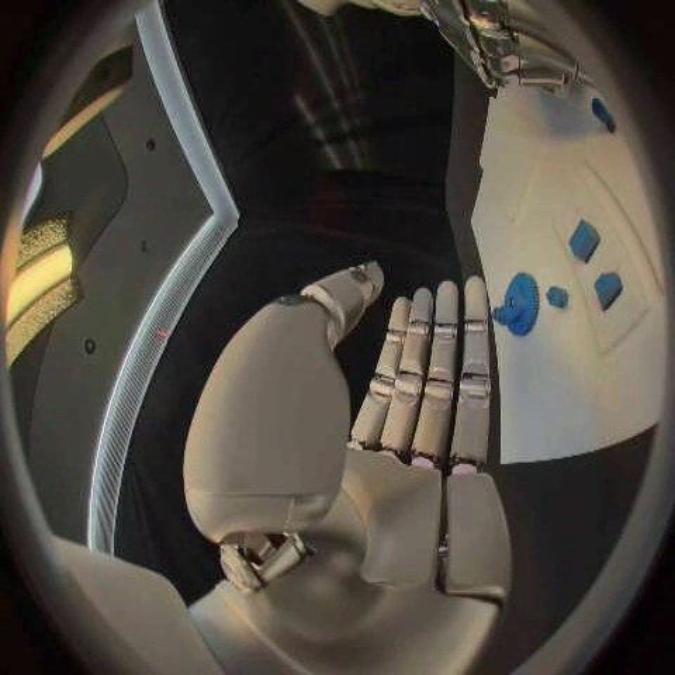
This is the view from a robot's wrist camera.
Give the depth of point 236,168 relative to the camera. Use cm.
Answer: Its depth is about 107.5 cm.
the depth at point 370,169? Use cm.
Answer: Point 370,169 sits about 83.9 cm away.
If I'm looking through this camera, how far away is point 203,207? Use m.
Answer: That's 1.092 m.
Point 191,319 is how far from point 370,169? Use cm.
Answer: About 132.9 cm apart.
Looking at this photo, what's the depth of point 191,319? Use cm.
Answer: It's 106.5 cm away.
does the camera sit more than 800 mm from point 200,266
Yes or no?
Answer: Yes
